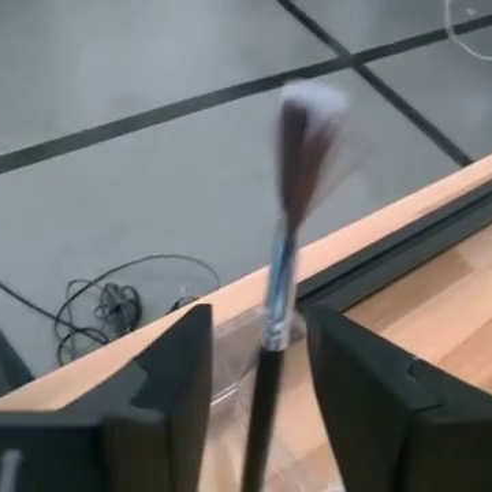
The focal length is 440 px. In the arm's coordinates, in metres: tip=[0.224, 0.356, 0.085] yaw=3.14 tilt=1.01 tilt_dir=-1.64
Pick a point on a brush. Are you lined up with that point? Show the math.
Brush: pixel (286, 295)
Going straight down, the gripper lands at: (250, 361)
Offset right in the image ≈ 0.008 m
Offset up in the image ≈ 0.011 m
Image right, in the arm's axes = (cos(yaw), sin(yaw)) = (cos(3.14), sin(3.14)) = (-1.000, 0.002)
Image up, in the arm's axes = (-sin(yaw), cos(yaw)) = (-0.002, -1.000)
Move = offset right · image right + offset up · image up = 0.008 · (-1.000, 0.002) + 0.011 · (-0.002, -1.000) = (-0.008, -0.011) m
Goal = tip + move = (0.224, 0.356) + (-0.008, -0.011) = (0.216, 0.345) m
Distance to move = √((-0.008)² + (-0.011)²) = 0.014 m
Lined up (within 0.02 m)? 0.014 < 0.02, so yes
